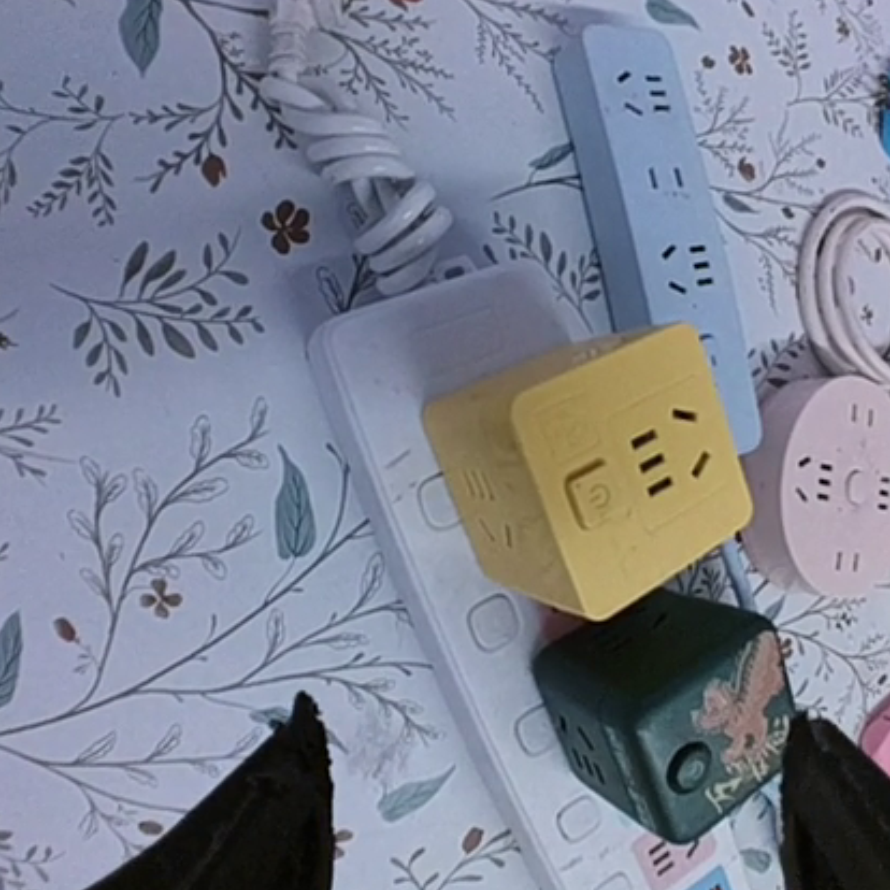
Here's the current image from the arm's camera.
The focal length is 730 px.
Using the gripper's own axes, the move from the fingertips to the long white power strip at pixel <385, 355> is 0.049 meters left, 0.007 meters up and 0.127 meters forward.
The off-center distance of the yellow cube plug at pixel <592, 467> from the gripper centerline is 0.008 meters right.
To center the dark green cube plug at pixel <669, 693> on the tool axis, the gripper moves 0.029 meters right and 0.061 meters down.
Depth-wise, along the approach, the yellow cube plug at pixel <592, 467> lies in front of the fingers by 0.083 meters.
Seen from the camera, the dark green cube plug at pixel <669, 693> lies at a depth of 0.178 meters.
